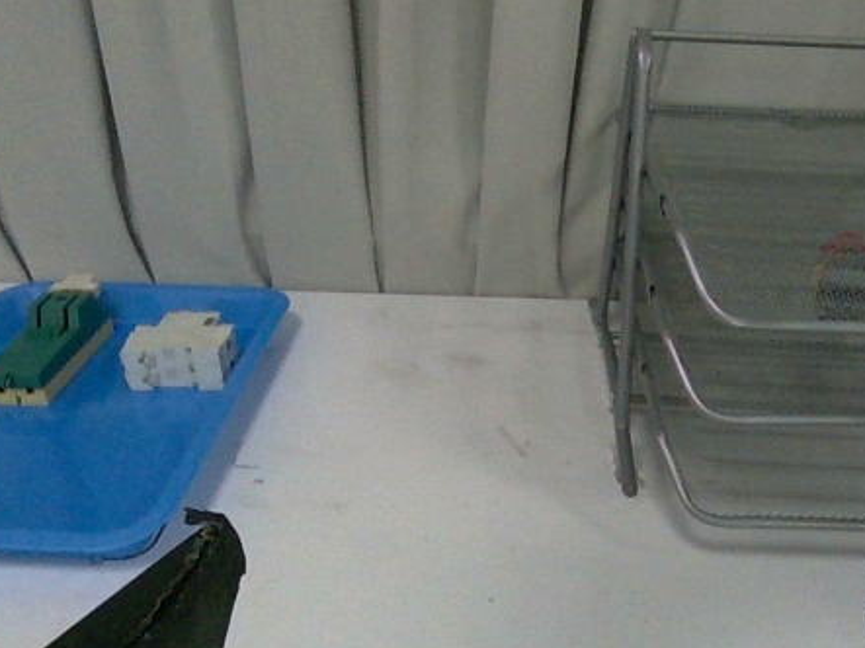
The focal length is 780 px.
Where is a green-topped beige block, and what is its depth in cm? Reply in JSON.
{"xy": [49, 346], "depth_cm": 59.7}
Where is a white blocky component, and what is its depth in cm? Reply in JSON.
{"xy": [174, 356], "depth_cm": 58.6}
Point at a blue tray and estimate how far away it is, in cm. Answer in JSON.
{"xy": [6, 434], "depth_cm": 54.8}
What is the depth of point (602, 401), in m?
0.597
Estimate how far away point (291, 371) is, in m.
0.625
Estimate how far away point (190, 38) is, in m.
0.605
